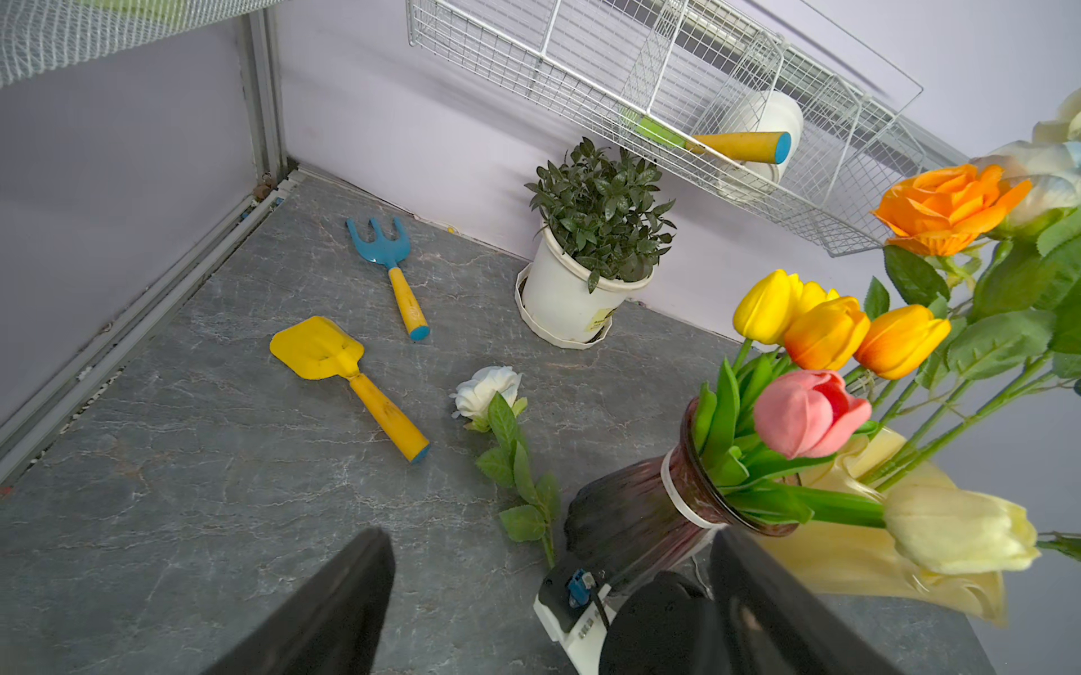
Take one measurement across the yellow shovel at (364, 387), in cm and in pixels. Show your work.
Actual size ≈ 17.9 cm
Endpoints: (289, 328), (422, 433)
Size in pixels = √((422 - 289)² + (433 - 328)²) = 169 px
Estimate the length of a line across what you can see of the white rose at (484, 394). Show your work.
Actual size ≈ 8.1 cm
Endpoints: (453, 413), (519, 374)
Size in pixels = √((519 - 453)² + (413 - 374)²) = 77 px
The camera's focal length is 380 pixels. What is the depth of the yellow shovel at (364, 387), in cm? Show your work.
Distance from the camera = focal length · actual size / size in pixels = 380 · 17.9 / 169 = 40.2 cm
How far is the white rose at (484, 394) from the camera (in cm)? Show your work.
Distance from the camera = focal length · actual size / size in pixels = 380 · 8.1 / 77 = 40.0 cm
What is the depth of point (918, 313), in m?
0.216
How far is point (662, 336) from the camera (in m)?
0.679
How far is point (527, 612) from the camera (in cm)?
35.1
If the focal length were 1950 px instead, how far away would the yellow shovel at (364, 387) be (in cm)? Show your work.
Distance from the camera = focal length · actual size / size in pixels = 1950 · 17.9 / 169 = 206.5 cm
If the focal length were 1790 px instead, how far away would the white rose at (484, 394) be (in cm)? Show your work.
Distance from the camera = focal length · actual size / size in pixels = 1790 · 8.1 / 77 = 188.3 cm
